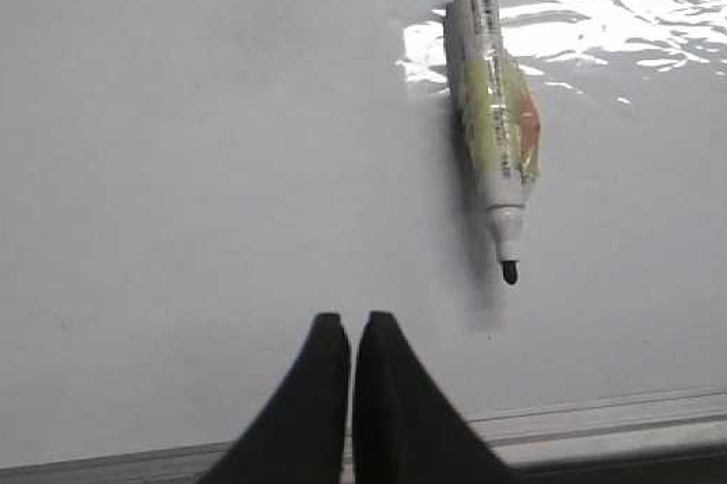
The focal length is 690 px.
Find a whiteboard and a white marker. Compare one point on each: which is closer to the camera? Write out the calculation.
Whiteboard: at (116, 139), depth ≈ 27.2 cm
White marker: at (492, 116), depth ≈ 24.2 cm
Compare the depths: 24.2 < 27.2
Answer: white marker
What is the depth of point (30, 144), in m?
0.273
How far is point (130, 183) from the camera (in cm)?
26.6
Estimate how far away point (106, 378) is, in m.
0.245
